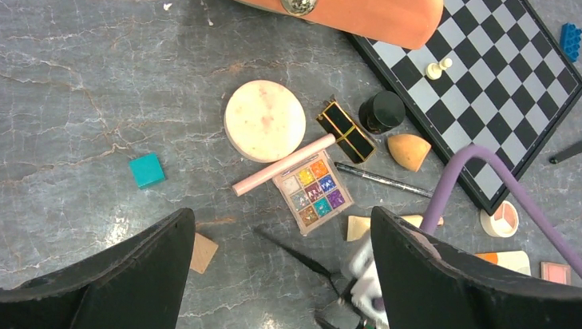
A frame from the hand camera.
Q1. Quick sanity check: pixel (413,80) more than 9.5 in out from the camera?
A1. Yes.

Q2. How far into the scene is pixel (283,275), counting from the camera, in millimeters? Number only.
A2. 359

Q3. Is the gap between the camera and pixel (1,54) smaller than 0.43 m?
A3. Yes.

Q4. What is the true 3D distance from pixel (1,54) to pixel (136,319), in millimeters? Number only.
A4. 345

